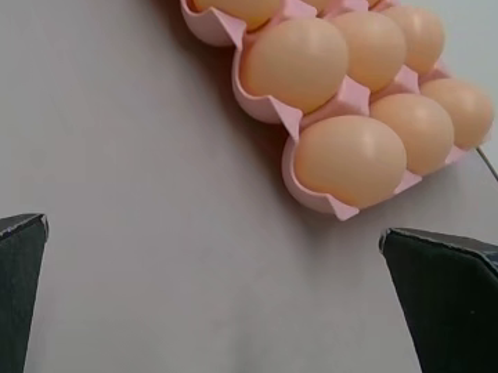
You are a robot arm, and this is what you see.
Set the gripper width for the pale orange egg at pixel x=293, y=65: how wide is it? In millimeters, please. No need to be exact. Around 40 mm, I'd say.
